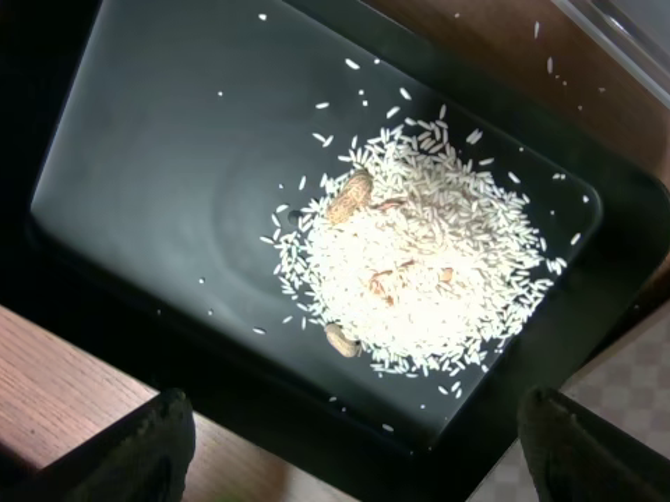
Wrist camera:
Please estimate how far the shallow black tray at (0, 253) lies ahead of the gripper tips along its pointing axis.
[A] 0.128 m
[B] 0.063 m
[C] 0.262 m
[D] 0.031 m
Answer: [A]
What side-to-side motion aligns the claw with the shallow black tray at (0, 253)?
[A] 0.174 m to the left
[B] 0.174 m to the right
Answer: [A]
